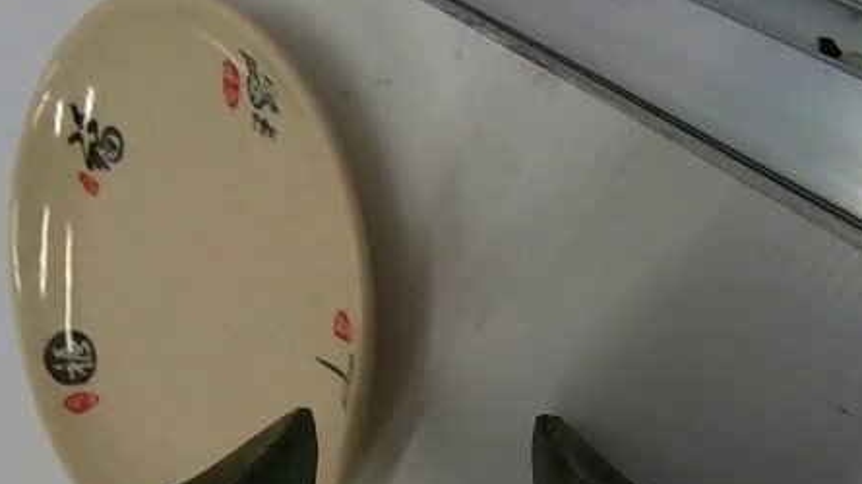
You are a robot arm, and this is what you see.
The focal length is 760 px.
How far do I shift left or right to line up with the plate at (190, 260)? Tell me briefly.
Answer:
Measured left/right from the fingertips, the plate at (190, 260) sits 65 mm left.
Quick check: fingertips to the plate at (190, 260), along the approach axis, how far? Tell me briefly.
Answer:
To be level with the plate at (190, 260), the gripper must still advance 64 mm.
